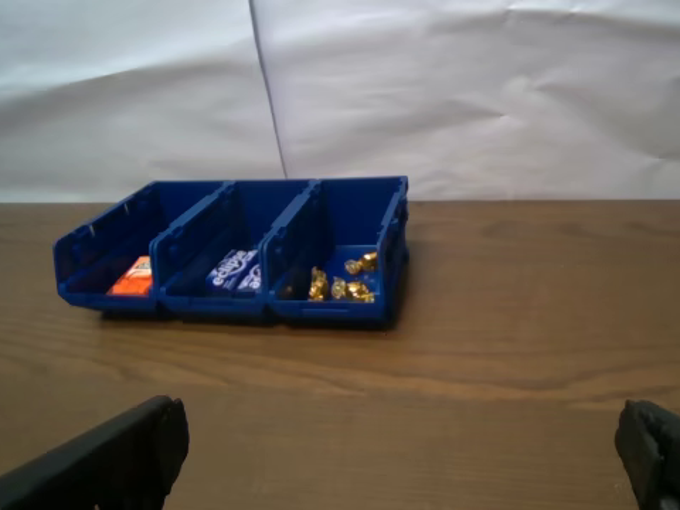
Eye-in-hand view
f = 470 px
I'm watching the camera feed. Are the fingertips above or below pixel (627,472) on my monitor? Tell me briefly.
In the picture, the fingertips are above pixel (627,472).
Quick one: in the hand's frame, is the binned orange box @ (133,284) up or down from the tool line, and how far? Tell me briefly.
It's 148 mm down.
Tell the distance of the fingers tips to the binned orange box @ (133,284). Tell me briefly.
Around 412 mm, I'd say.
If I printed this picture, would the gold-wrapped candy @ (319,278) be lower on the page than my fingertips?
No.
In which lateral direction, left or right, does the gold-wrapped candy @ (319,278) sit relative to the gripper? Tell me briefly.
Looks like left.
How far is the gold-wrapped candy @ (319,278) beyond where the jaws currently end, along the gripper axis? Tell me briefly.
Roughly 298 mm.
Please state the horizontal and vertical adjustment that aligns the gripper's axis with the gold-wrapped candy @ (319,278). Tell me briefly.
Go 87 mm to the left and 147 mm down.
